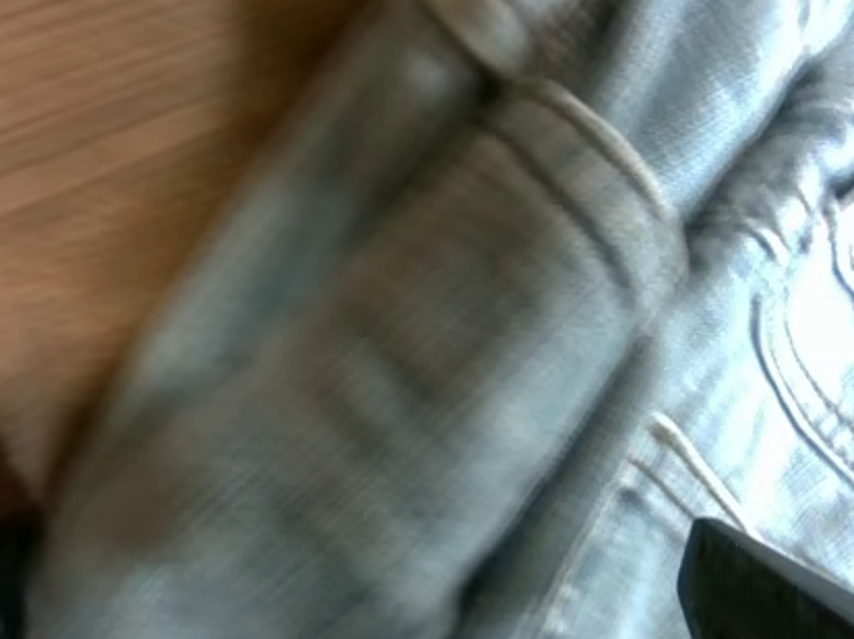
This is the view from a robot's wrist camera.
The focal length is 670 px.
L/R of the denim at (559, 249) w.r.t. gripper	right
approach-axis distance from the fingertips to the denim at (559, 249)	2.8 cm
